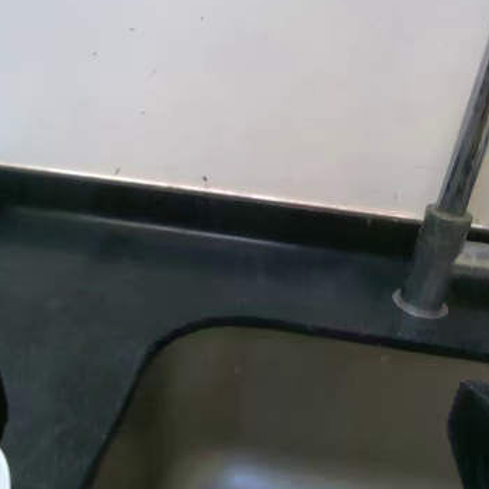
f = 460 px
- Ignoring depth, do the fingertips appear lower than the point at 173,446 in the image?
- No.
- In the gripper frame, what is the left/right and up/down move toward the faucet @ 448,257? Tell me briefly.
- Shift 17.4 centimeters right and 11.9 centimeters down.
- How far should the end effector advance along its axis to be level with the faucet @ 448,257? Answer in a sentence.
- The axial distance from the jaws to the faucet @ 448,257 is 25.8 centimeters.
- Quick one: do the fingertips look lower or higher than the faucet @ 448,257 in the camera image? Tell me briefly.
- In the camera image, the fingertips appear lower than the faucet @ 448,257.
